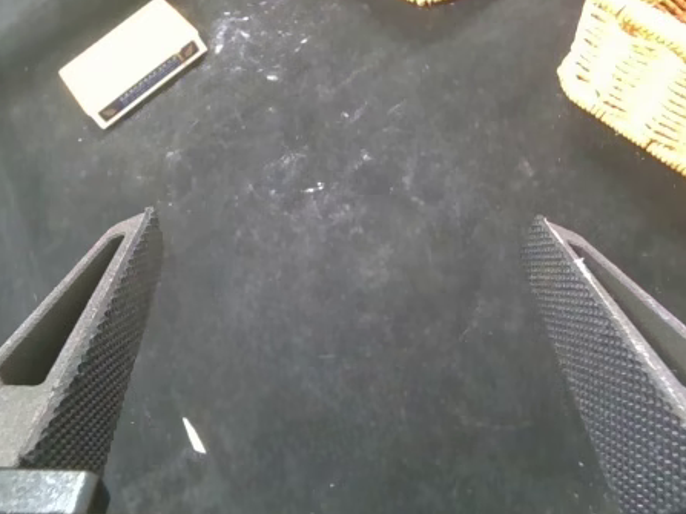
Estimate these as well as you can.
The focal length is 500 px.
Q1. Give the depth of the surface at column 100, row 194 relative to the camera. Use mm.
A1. 324

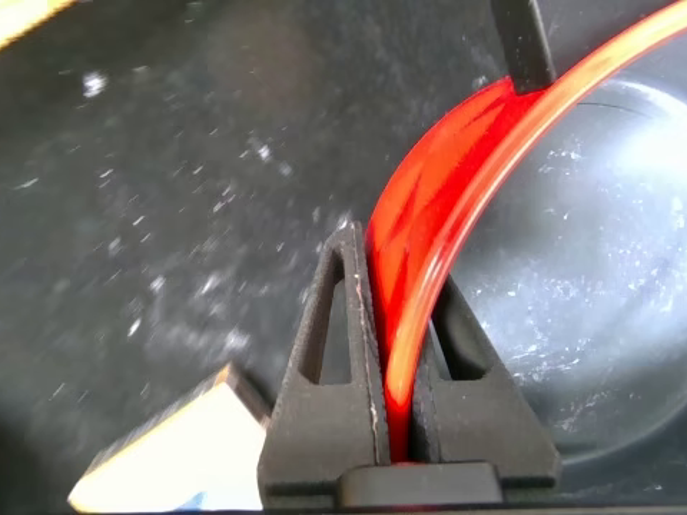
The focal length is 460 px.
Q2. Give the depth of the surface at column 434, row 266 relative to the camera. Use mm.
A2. 72

